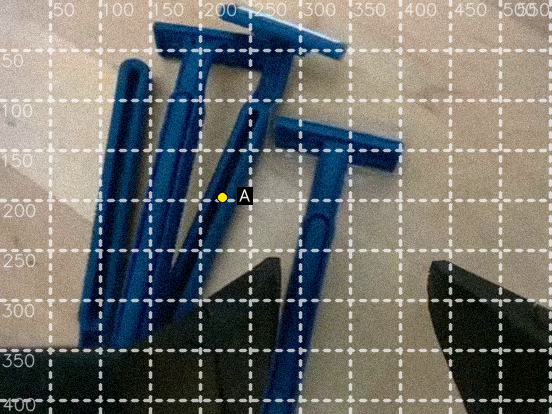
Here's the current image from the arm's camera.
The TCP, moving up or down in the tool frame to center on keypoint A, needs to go 1.8 centimetres up.
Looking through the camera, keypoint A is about 11.9 centimetres away.
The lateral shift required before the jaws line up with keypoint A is 4.0 centimetres to the left.
